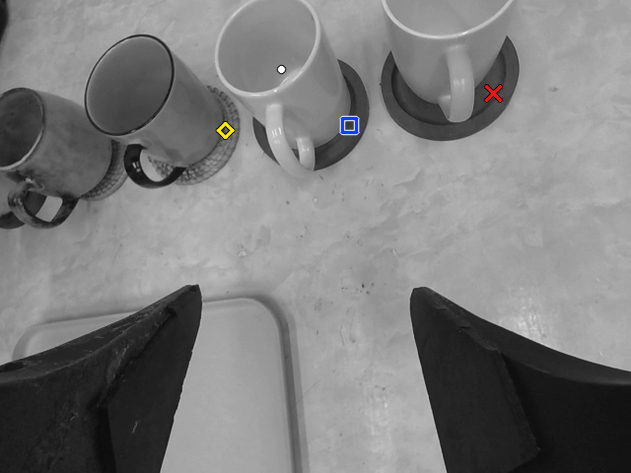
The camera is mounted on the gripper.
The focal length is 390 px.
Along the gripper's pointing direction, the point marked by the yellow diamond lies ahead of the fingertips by 24.6 cm.
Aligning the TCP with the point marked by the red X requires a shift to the right.
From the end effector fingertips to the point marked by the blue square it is 22.4 cm.
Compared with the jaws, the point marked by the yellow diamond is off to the left.
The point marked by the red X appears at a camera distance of 30.5 cm.
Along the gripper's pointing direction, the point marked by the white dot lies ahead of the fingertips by 25.1 cm.
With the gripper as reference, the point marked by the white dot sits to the left.
